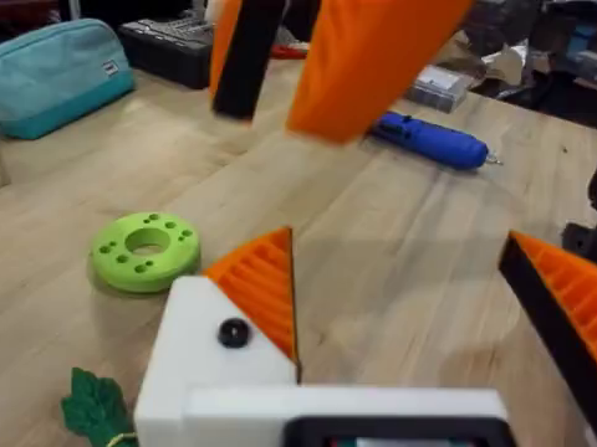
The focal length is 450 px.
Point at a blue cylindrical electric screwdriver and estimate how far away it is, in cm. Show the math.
Pixel: (444, 144)
Opposite edges: (432, 158), (442, 127)
Apparent size = √((442 - 432)² + (158 - 127)²) = 33 px
Real size ≈ 4.2 cm
Distance from the camera = focal length × real size / apparent size = 450 × 4.2 / 33 = 57.3 cm
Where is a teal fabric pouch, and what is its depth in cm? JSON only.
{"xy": [46, 76], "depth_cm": 53.5}
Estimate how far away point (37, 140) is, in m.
0.530
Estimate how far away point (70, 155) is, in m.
0.515
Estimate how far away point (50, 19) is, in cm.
156.7
